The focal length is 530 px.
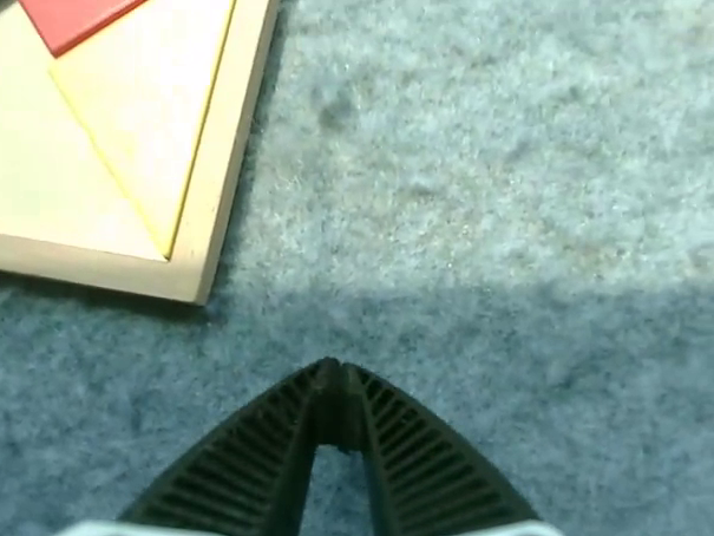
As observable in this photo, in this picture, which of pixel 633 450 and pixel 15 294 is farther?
pixel 15 294

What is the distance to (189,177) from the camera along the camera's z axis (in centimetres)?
14.4

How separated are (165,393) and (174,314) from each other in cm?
2.1

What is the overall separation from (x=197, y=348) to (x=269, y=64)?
8.5 centimetres

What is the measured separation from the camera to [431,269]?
0.467 ft

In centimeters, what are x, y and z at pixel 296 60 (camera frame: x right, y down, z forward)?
(-1.8, -6.1, 15.8)

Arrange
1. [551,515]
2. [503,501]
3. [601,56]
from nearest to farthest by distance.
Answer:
1. [503,501]
2. [551,515]
3. [601,56]

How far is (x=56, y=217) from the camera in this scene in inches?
5.95

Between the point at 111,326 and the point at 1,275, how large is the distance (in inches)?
1.42

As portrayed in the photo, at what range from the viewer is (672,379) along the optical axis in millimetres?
132

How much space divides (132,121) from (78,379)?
0.234 feet

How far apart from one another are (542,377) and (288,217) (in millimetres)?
80

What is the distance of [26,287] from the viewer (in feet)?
0.50

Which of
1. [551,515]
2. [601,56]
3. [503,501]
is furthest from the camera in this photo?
[601,56]

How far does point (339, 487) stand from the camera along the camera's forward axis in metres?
0.13

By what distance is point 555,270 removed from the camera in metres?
0.14

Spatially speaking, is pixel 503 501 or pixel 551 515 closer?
pixel 503 501

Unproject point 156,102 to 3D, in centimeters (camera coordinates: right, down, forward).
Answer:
(-5.5, -4.6, 14.9)

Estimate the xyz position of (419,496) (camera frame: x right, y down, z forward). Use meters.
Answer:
(0.010, 0.037, 0.086)

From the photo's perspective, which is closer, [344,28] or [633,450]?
[633,450]

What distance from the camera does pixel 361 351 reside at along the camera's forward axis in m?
0.14

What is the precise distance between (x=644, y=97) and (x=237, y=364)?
13.3 cm

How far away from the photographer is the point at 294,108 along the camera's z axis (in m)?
0.15
